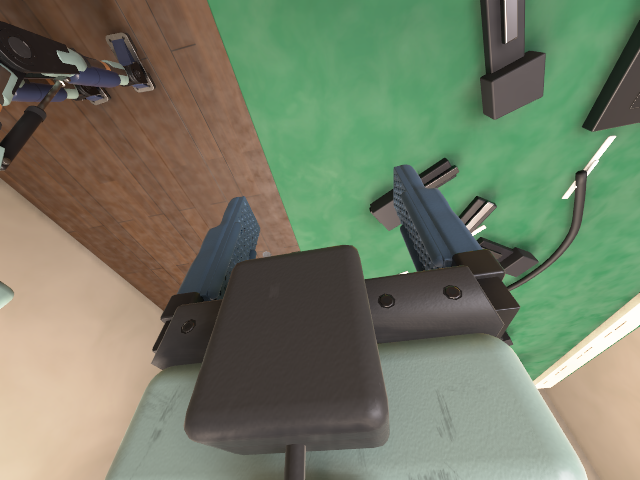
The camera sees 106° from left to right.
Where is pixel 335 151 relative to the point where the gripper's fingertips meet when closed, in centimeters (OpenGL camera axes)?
(2.1, 9.7, -17.7)

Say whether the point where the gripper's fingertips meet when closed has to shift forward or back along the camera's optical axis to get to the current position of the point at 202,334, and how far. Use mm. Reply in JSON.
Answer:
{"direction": "back", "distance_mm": 84}

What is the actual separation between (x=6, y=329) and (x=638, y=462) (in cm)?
347.3

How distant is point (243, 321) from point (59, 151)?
60.43 inches

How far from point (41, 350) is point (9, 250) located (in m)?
0.490

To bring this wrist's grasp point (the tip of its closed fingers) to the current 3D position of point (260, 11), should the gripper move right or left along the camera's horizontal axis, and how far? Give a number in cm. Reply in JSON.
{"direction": "left", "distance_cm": 5.9}

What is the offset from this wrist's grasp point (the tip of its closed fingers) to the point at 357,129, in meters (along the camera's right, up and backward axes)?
(0.048, 0.118, -0.158)

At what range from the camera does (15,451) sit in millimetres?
1016

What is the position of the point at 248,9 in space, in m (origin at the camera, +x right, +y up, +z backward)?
(-0.070, 0.225, -0.235)

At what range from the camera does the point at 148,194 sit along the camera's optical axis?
1189 mm

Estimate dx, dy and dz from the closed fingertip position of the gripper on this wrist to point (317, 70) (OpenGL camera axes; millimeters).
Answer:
(-3, 164, -114)

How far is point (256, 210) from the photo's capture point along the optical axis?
1.271m

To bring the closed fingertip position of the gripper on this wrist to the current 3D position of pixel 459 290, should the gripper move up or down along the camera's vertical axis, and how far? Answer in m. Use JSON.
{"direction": "down", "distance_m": 0.039}

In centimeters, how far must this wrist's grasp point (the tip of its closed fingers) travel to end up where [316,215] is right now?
25.1

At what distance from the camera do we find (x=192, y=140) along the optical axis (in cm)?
101.9

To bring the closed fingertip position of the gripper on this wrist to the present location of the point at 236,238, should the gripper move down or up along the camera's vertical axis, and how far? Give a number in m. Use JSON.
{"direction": "down", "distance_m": 0.025}

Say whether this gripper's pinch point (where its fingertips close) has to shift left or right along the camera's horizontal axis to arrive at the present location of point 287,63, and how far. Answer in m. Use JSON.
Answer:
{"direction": "left", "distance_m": 0.036}

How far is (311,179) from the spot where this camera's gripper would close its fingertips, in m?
0.215

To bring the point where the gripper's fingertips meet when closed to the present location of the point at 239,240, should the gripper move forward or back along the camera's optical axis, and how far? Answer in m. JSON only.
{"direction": "back", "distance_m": 0.023}

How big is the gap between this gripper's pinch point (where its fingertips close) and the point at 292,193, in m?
0.230
